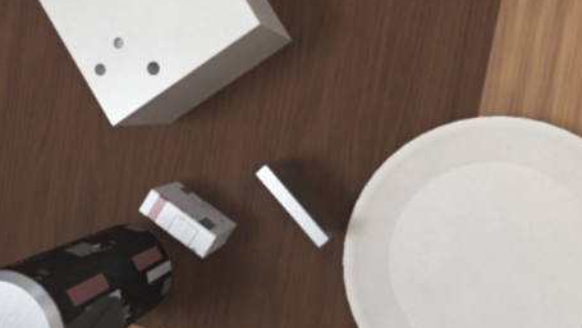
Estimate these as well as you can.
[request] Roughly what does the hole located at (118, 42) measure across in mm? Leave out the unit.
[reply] 7
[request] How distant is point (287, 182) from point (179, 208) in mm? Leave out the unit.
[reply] 72
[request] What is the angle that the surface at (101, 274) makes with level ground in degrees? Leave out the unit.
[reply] 90
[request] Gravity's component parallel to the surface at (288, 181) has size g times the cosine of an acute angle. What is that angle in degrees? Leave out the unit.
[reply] 1
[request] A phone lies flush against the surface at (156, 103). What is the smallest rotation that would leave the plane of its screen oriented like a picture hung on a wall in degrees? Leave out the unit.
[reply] 1
